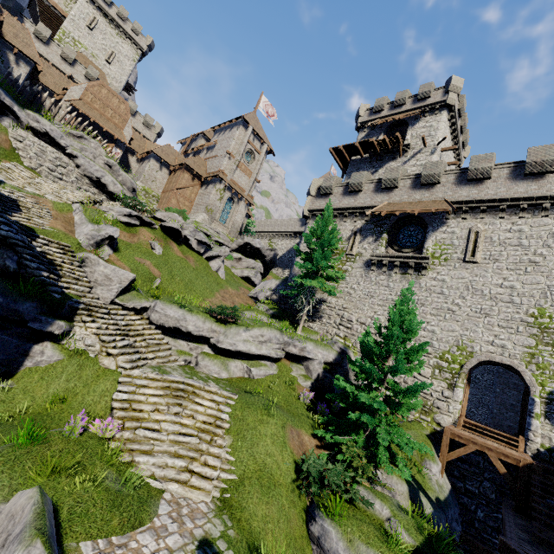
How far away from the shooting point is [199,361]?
13.4 meters

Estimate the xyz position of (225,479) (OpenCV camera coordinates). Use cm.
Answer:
(-152, 599, 817)

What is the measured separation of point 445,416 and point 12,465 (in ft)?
59.9

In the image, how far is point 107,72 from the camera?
153 feet

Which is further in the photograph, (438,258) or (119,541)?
(438,258)

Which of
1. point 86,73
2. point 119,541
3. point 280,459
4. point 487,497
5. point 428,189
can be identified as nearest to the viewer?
point 119,541

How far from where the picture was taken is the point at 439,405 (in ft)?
51.9

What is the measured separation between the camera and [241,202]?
1485 inches

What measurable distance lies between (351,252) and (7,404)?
847 inches

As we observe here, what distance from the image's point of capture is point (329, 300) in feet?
74.3

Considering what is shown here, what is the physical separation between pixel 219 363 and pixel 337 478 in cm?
716

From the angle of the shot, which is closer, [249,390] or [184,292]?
[249,390]

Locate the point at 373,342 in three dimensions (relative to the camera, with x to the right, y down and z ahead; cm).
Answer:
(392, 265, 1124)

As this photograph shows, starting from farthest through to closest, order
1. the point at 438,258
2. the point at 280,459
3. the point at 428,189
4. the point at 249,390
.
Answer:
the point at 428,189 → the point at 438,258 → the point at 249,390 → the point at 280,459

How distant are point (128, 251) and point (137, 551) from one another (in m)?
15.4

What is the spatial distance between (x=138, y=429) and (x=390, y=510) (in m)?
7.98

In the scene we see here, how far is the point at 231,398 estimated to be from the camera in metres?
10.8

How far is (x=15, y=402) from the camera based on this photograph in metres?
8.19

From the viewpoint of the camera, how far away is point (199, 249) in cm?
2481

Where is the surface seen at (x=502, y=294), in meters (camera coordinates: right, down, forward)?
(13.30, 1.05, 16.34)

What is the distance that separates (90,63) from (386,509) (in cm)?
6388

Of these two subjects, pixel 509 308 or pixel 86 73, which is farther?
pixel 86 73

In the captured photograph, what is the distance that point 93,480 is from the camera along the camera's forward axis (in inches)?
251
